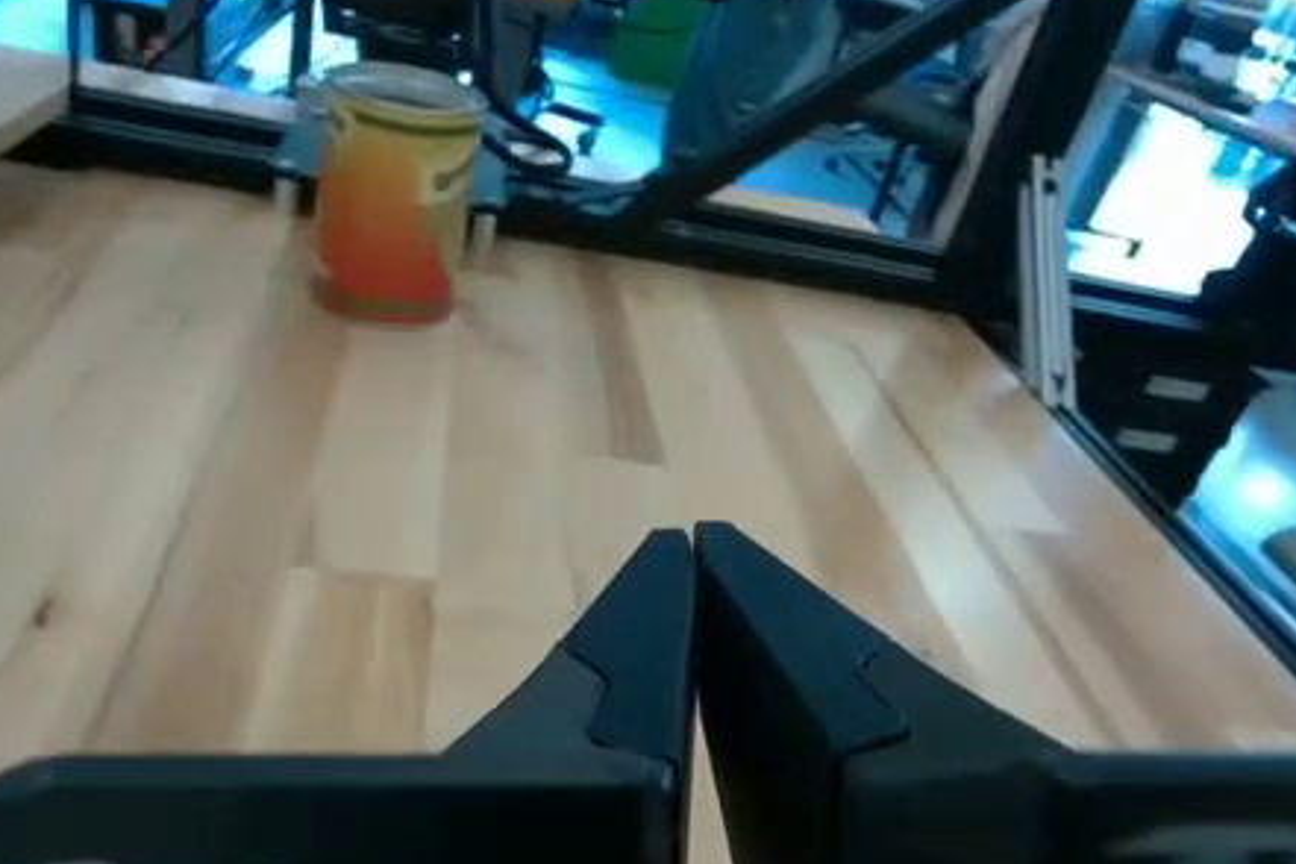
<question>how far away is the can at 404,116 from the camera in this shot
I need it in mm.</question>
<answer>Maybe 378 mm.</answer>
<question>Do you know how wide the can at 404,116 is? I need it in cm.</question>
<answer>6.4 cm wide.</answer>
